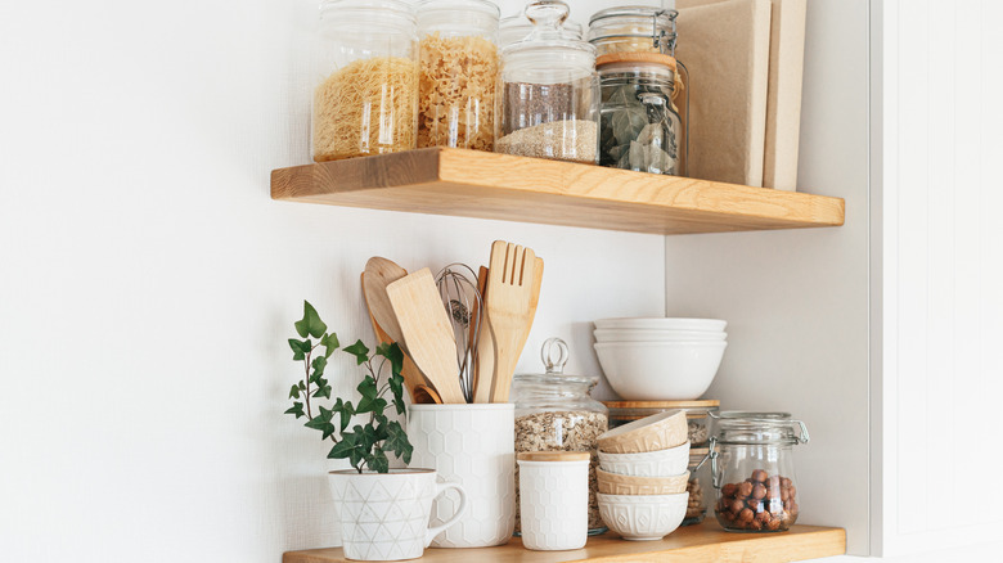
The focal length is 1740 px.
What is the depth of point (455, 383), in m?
1.863
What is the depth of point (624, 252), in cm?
219.1
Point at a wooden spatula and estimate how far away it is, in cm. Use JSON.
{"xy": [508, 310], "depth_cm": 190.3}
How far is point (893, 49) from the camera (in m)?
2.049
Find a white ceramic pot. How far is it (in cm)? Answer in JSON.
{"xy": [471, 467], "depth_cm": 183.5}
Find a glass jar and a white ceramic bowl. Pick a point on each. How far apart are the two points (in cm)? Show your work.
Glass jar: at (561, 418), depth ~ 192.7 cm
White ceramic bowl: at (660, 368), depth ~ 207.6 cm
Offset across the image ~ 13.2 cm
Depth offset = 207.6 - 192.7 = 14.9 cm
Total distance = sqrt(offset across the image**2 + depth offset**2) = sqrt(13.2**2 + 14.9**2) = 19.9 cm
